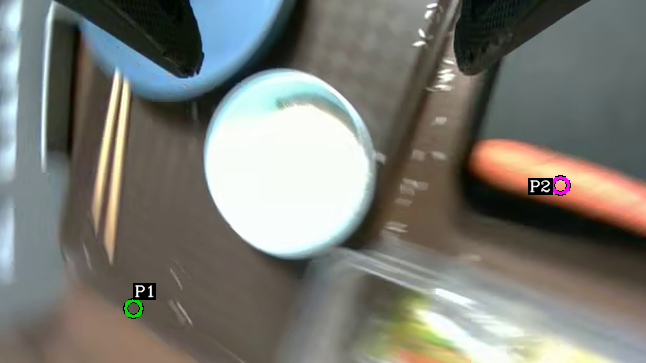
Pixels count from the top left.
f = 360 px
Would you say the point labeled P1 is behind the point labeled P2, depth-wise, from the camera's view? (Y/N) Y
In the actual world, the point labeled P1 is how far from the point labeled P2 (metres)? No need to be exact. Around 0.38 m
